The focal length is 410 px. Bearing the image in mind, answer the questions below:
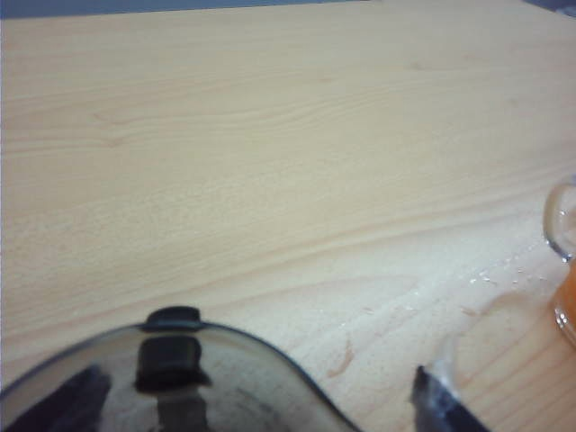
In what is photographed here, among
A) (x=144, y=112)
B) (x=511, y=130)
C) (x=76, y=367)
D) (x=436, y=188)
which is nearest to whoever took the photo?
(x=76, y=367)

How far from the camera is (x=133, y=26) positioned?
0.35 meters

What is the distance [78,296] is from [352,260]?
0.10 meters

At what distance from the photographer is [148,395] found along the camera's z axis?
120 mm

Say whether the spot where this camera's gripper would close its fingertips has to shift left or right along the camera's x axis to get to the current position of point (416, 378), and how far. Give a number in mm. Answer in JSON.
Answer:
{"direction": "right", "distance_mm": 48}

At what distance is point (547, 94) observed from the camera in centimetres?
32.8

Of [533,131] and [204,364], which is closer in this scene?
[204,364]

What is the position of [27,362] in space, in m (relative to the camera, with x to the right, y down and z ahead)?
(-0.081, 0.044, 0.124)

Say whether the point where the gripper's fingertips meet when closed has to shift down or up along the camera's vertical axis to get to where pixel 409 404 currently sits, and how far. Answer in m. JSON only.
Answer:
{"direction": "down", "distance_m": 0.020}

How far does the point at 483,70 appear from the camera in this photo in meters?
0.35

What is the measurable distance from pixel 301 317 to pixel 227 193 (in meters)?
0.08

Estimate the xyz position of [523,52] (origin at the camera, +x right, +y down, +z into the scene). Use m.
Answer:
(0.224, -0.162, 0.404)

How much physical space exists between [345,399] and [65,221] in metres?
0.13

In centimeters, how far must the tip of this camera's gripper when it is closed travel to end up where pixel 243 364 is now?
3.7

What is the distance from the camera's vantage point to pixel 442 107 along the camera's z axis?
29.1 cm

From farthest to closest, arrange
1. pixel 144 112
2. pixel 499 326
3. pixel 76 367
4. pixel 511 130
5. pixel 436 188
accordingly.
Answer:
pixel 511 130 → pixel 144 112 → pixel 436 188 → pixel 499 326 → pixel 76 367

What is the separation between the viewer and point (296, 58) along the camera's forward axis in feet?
1.10

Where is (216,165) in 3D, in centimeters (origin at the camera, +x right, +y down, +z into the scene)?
(-4.1, -2.7, 21.1)

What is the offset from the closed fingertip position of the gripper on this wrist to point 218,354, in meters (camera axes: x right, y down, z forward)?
(-0.016, 0.006, 0.037)

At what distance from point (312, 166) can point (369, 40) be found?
22.4 centimetres

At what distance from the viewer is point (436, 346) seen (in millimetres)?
143

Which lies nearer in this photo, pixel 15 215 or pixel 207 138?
pixel 15 215

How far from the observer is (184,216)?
0.590 feet

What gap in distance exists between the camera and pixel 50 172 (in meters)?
0.19

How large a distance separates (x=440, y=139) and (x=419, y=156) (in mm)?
30

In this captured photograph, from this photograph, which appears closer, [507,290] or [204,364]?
[204,364]

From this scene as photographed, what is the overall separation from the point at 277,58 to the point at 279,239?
211mm
